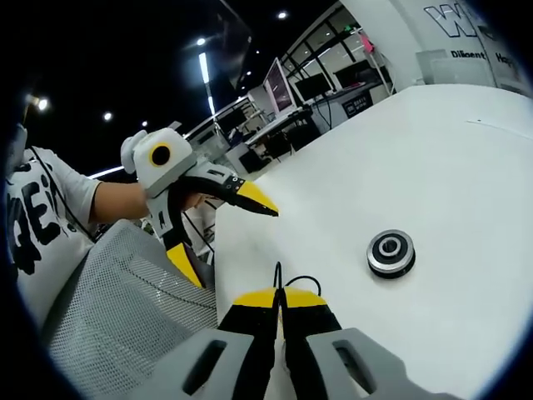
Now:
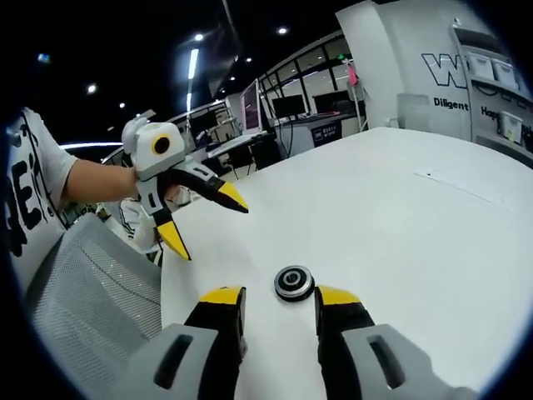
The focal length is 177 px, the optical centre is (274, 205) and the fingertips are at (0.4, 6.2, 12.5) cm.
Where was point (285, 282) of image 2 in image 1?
[381, 252]
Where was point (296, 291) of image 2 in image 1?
[397, 262]
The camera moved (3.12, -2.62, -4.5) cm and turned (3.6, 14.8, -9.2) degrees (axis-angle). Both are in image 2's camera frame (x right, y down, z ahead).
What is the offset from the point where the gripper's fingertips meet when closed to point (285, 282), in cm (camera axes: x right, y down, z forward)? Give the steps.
Same point in image 1: (381, 252)
Lens distortion: too large to triangulate
Depth ≈ 17.7 cm
Right of the camera ≈ 1.2 cm
Down from the camera ≈ 8.2 cm
Offset = (right, down, depth) - fingertips = (1.2, 8.2, 17.7) - (0.4, 6.2, 12.5) = (0.8, 2.0, 5.2) cm
If I closed now, would that point be between the fingertips? no
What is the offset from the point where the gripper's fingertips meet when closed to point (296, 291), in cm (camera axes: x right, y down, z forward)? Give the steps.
Same point in image 1: (397, 262)
Lens distortion: too large to triangulate
Depth ≈ 16.6 cm
Right of the camera ≈ 2.3 cm
Down from the camera ≈ 8.9 cm
Offset = (right, down, depth) - fingertips = (2.3, 8.9, 16.6) - (0.4, 6.2, 12.5) = (1.9, 2.7, 4.1) cm
If I closed now, would that point be between the fingertips? no
